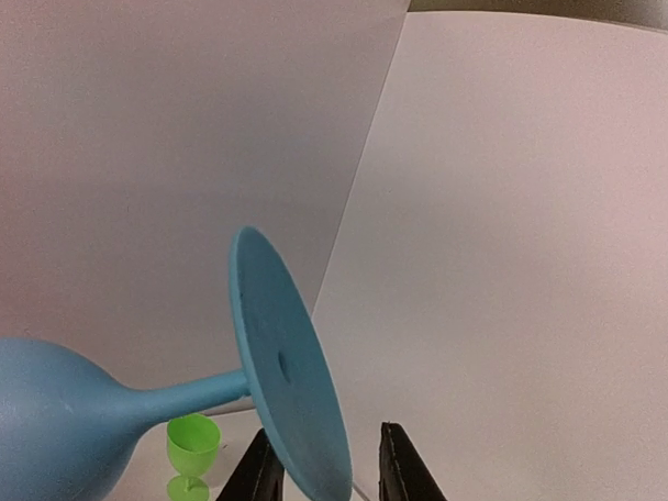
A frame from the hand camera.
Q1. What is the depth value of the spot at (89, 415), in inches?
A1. Approx. 3.2 in

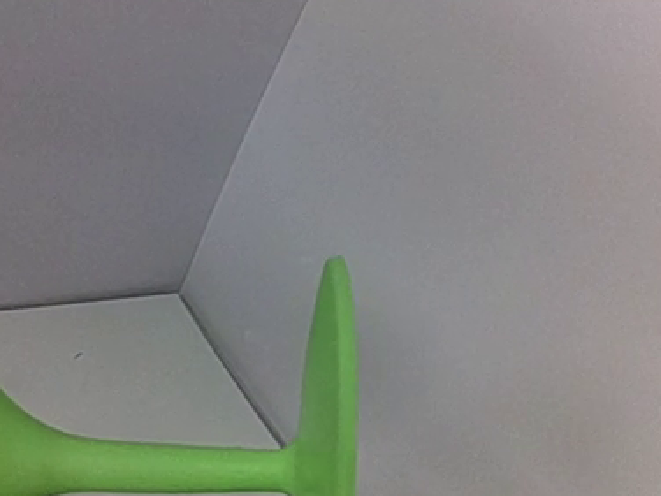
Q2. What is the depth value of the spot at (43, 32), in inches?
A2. Approx. 20.5 in

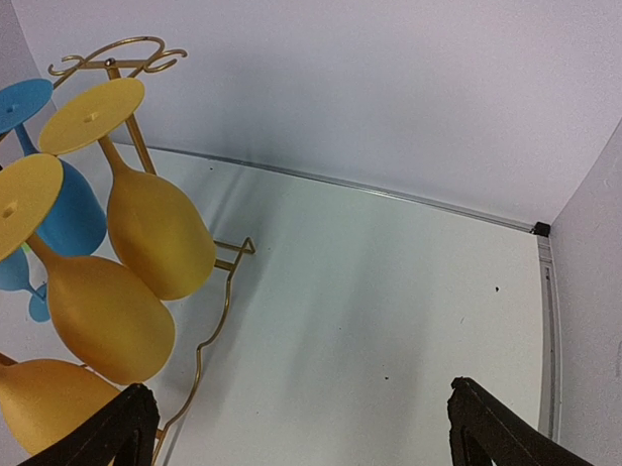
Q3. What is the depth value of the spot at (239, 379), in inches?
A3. Approx. 15.7 in

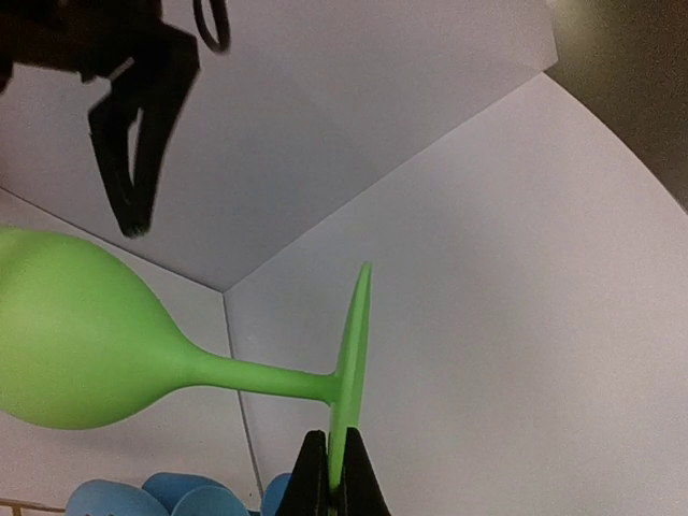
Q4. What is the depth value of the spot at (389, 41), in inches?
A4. Approx. 20.6 in

